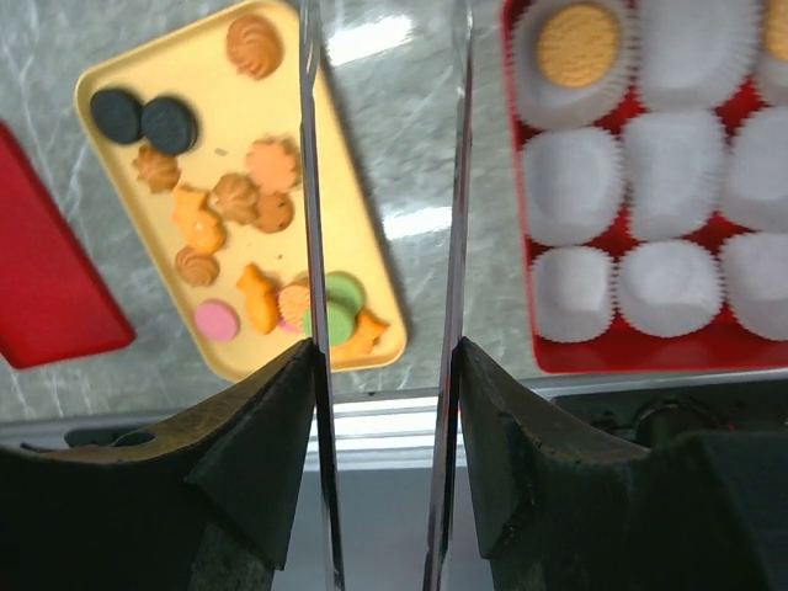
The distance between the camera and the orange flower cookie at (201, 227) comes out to four hundred twenty-one millimetres.
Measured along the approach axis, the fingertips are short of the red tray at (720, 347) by one hundred ten millimetres.
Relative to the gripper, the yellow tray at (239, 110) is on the left.
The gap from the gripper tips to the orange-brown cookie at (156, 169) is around three hundred fifty-three millimetres.
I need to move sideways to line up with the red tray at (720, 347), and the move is two hundred thirty-two millimetres right.
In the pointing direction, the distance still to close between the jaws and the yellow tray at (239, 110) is two hundred seventy-one millimetres.
